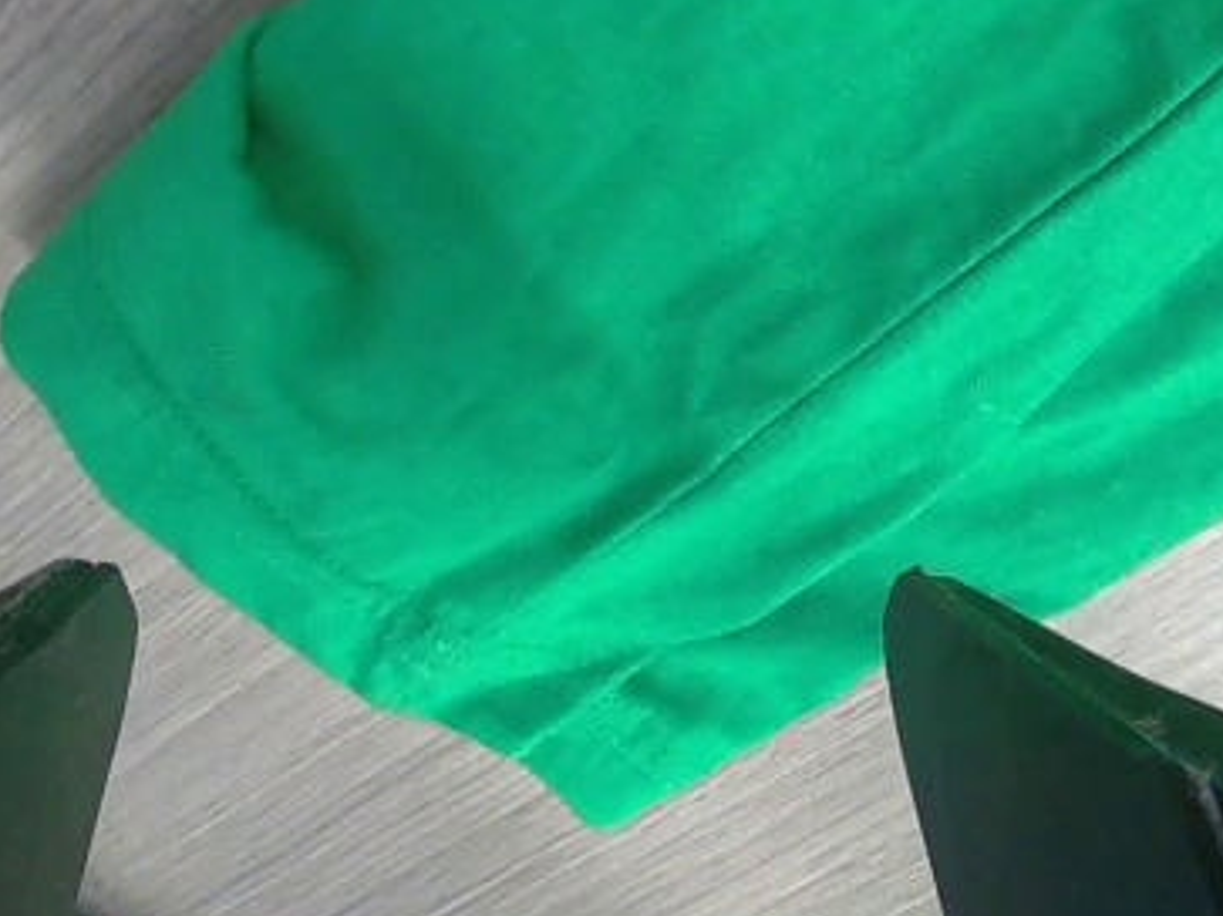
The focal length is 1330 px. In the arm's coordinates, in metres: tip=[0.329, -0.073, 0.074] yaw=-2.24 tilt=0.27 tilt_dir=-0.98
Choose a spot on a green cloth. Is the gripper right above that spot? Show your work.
Green cloth: at (1009, 79)
Where the gripper would land: (487, 437)
Gap right in the image ≈ 0.062 m
Gap up in the image ≈ 0.047 m
Image right, in the arm's axes = (cos(yaw), sin(yaw)) = (cos(-2.24), sin(-2.24)) = (-0.620, -0.784)
Image up, in the arm's axes = (-sin(yaw), cos(yaw)) = (0.784, -0.620)
Move = gap right × image right + gap up × image up = 0.062 × (-0.620, -0.784) + 0.047 × (0.784, -0.620) = (-0.002, -0.078) m
New position = tip + move = (0.329, -0.073) + (-0.002, -0.078) = (0.327, -0.151) m
Length of the move = √((-0.002)² + (-0.078)²) = 0.078 m
Lined up (within 0.02 m)? 0.078 ≥ 0.02, so no
